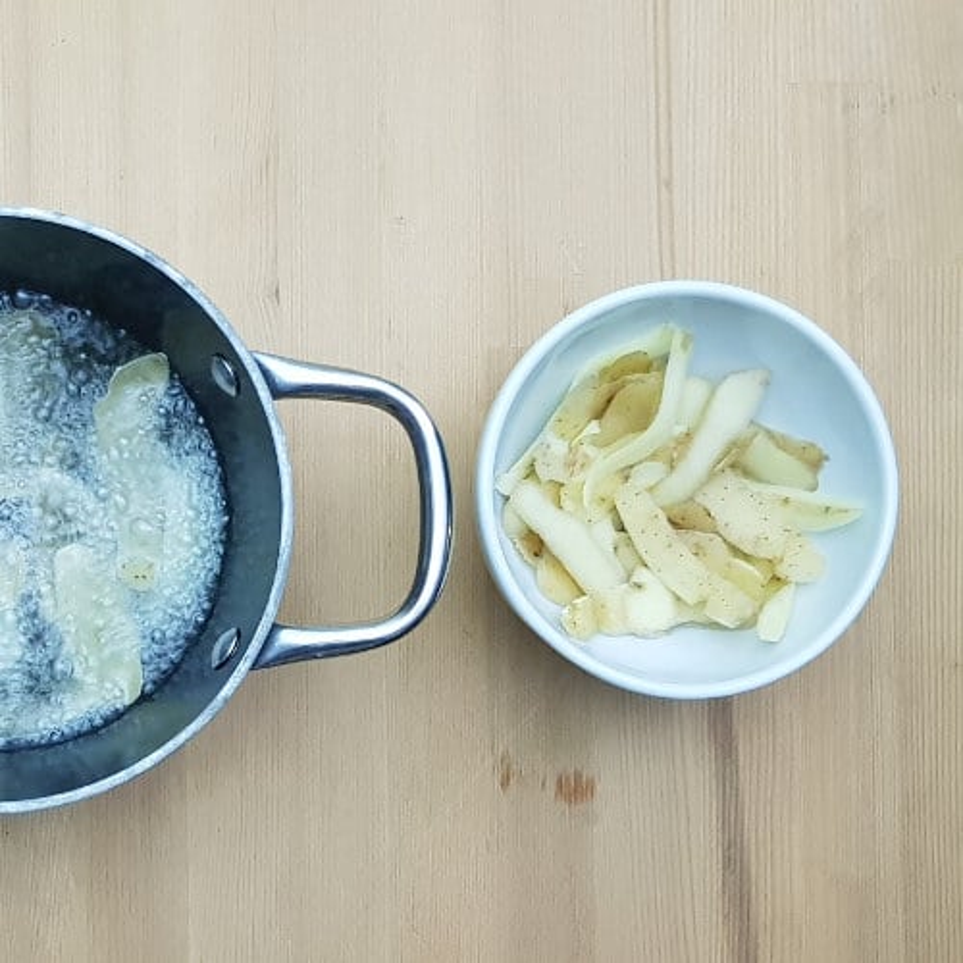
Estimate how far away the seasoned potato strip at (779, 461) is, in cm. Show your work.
Endpoints: (746, 436), (814, 491)
Actual size ≈ 3.8 cm
Apparent size = √((814 − 746)² + (491 − 436)²) = 87 px
Focal length ≈ 1450 px
Depth = focal length × actual size / apparent size = 1450 × 3.8 / 87 = 63.3 cm
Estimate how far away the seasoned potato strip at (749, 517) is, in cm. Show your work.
Endpoints: (705, 483), (783, 553)
Actual size ≈ 4.5 cm
Apparent size = √((783 − 705)² + (553 − 483)²) = 105 px
Depth = focal length × actual size / apparent size = 1450 × 4.5 / 105 = 62.1 cm
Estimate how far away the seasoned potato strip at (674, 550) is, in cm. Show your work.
Endpoints: (616, 497), (742, 626)
Actual size ≈ 7.6 cm
Apparent size = √((742 − 616)² + (626 − 497)²) = 180 px
Depth = focal length × actual size / apparent size = 1450 × 7.6 / 180 = 61.2 cm
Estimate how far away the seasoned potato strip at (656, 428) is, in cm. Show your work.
Endpoints: (690, 340), (589, 506)
Actual size ≈ 8.2 cm
Apparent size = √((690 − 589)² + (506 − 340)²) = 194 px
Depth = focal length × actual size / apparent size = 1450 × 8.2 / 194 = 61.3 cm
